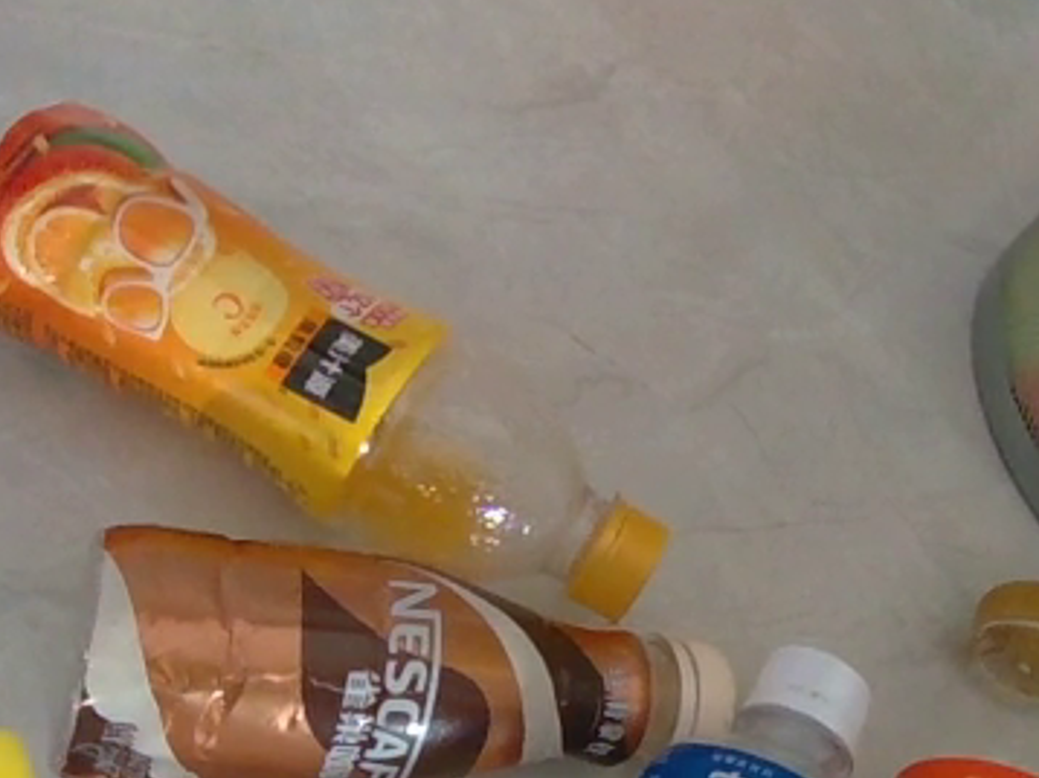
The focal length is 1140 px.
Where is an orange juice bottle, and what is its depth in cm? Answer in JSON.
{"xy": [88, 251], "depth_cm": 28.4}
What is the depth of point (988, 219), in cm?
48.9
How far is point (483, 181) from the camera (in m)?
0.412
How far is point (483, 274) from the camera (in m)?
0.390
